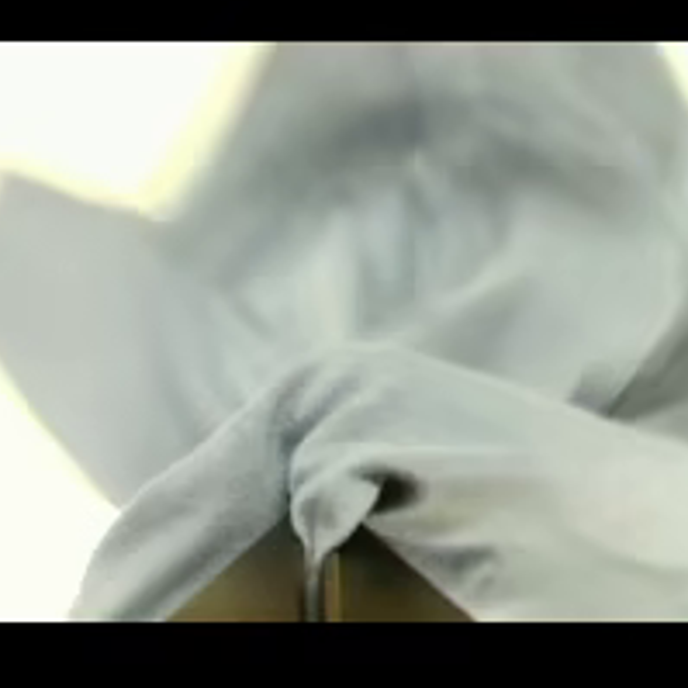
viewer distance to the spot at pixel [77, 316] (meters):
0.34
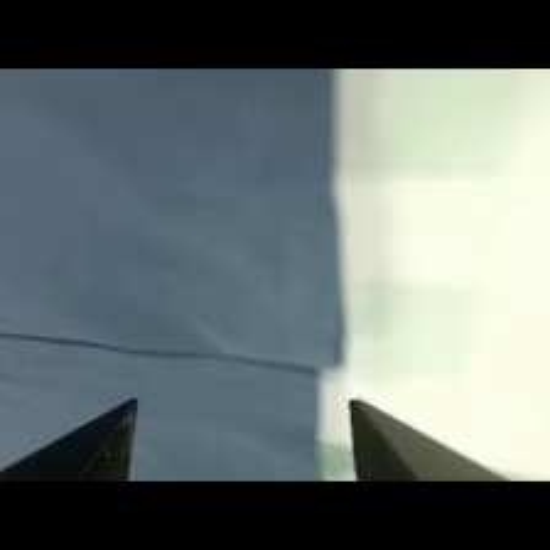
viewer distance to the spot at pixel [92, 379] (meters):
0.31
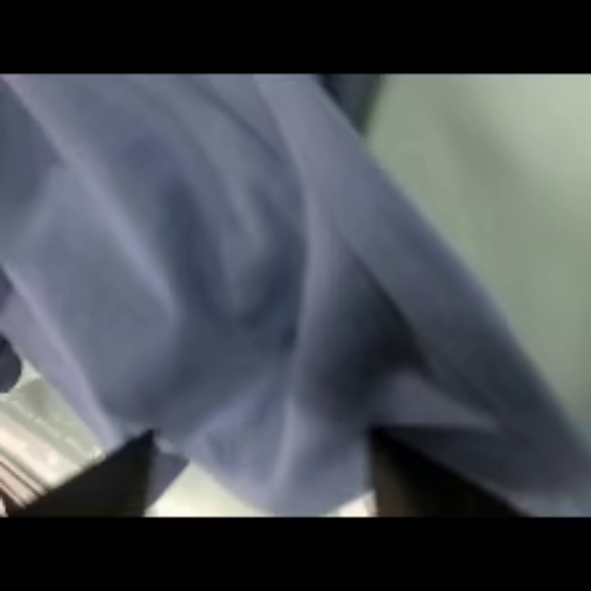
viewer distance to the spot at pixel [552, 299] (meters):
0.13
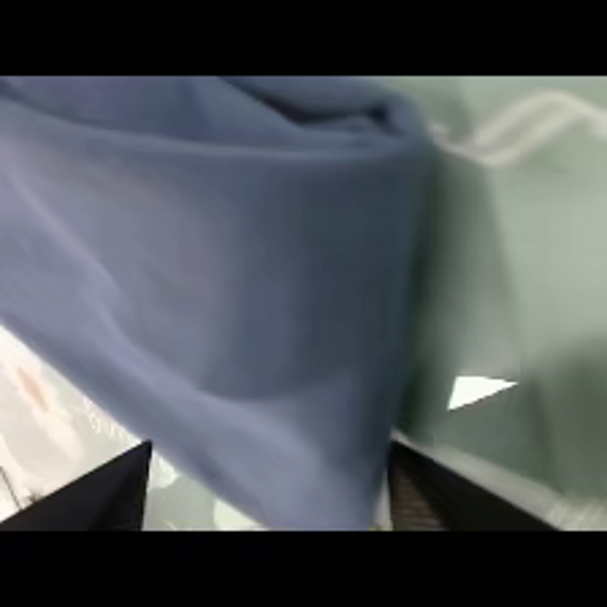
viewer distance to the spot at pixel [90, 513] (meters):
0.14
